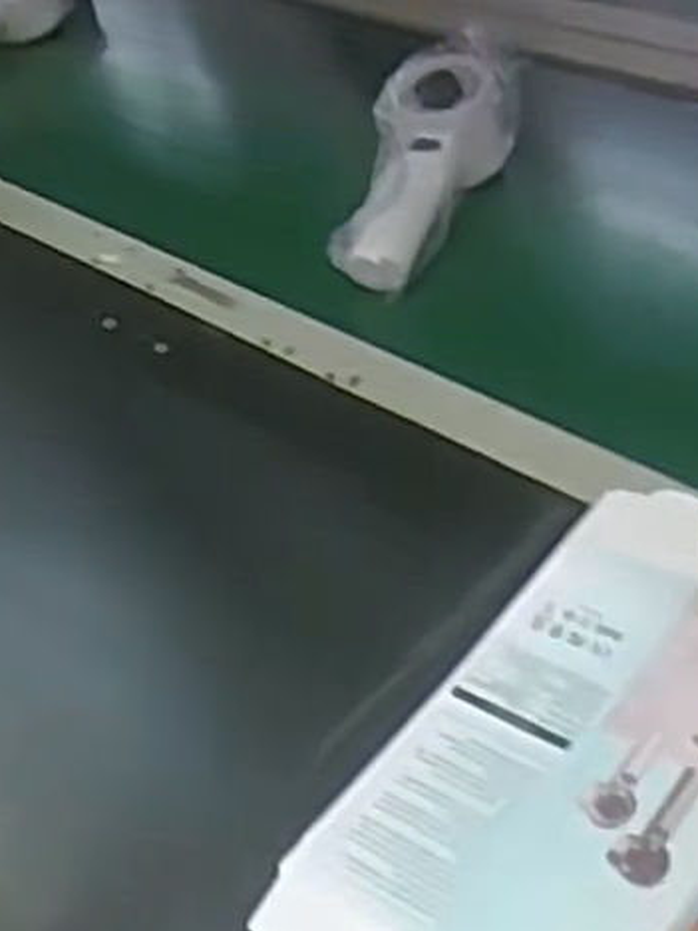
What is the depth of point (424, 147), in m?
0.704
